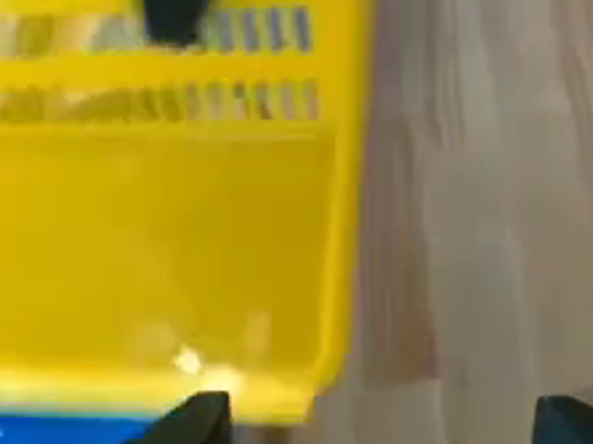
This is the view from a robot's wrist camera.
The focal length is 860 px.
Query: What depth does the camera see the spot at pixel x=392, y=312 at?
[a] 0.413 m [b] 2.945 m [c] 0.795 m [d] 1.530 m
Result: a
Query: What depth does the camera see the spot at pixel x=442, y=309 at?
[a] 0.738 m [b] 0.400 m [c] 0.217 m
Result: b
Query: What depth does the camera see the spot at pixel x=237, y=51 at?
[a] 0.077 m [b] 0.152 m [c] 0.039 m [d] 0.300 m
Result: d
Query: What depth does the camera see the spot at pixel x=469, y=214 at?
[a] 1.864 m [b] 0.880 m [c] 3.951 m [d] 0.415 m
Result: d
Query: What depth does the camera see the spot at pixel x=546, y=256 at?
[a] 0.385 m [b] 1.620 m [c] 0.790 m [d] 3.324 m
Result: a
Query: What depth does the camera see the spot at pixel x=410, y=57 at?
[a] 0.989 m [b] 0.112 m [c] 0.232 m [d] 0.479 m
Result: d
